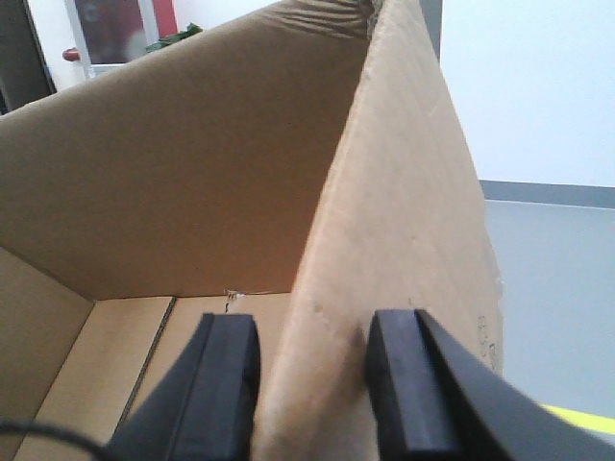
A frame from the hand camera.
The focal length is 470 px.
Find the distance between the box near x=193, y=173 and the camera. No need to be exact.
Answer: It's about 11 inches away.
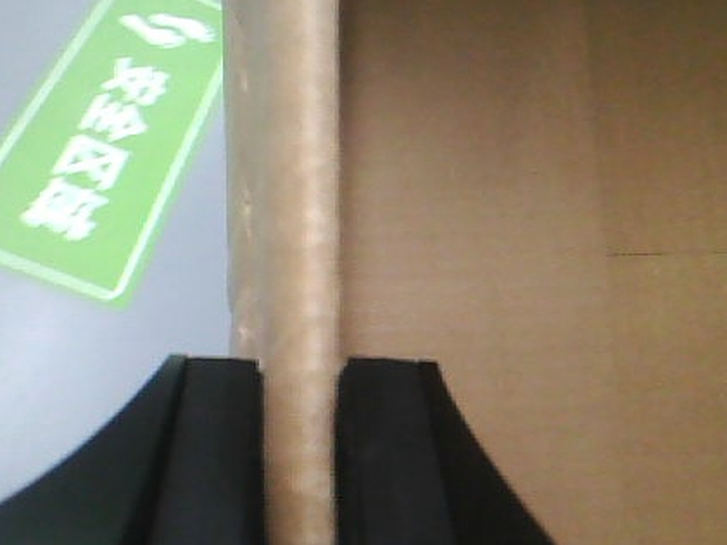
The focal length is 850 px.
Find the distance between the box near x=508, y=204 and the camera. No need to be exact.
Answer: It's about 13 inches away.
